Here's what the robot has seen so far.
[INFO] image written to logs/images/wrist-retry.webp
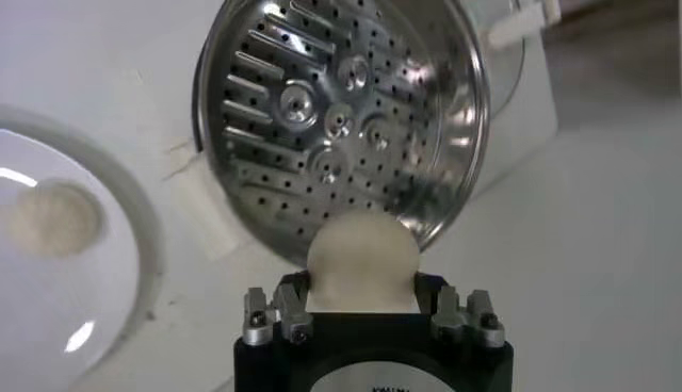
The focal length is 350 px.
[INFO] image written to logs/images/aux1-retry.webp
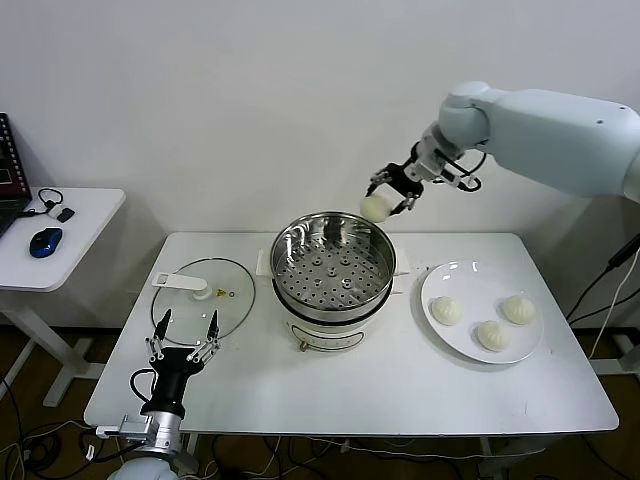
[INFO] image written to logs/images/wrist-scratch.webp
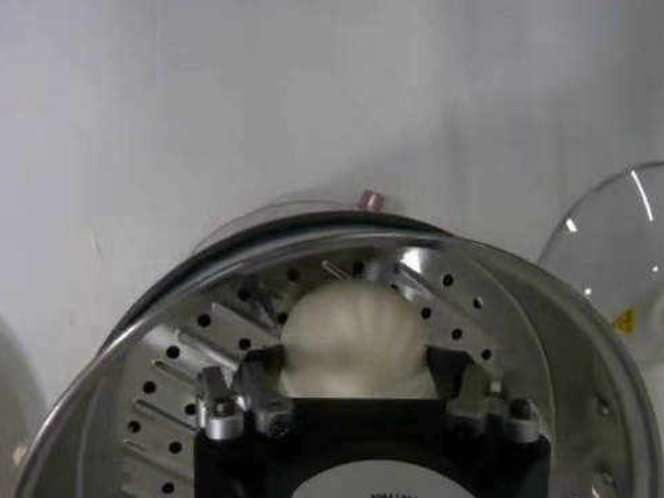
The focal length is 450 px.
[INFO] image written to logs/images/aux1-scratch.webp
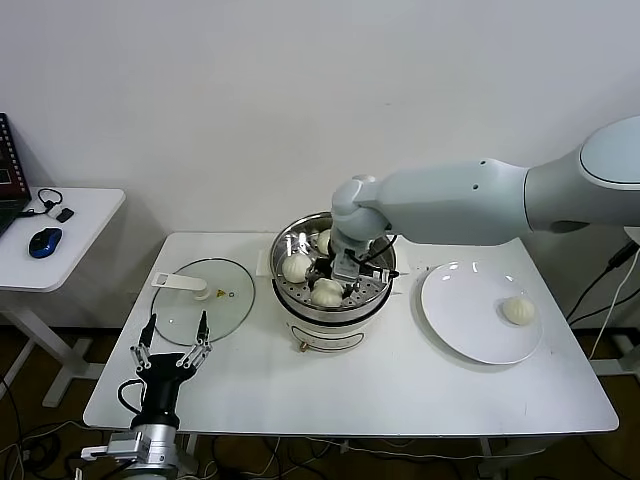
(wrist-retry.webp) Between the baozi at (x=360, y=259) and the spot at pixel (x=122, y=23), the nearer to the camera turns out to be the baozi at (x=360, y=259).
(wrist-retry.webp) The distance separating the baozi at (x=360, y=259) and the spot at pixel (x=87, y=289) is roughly 37.9 cm.
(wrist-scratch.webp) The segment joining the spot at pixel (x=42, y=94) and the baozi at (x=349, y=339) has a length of 29.6 cm.
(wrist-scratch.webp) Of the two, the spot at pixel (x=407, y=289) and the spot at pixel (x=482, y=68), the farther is the spot at pixel (x=482, y=68).
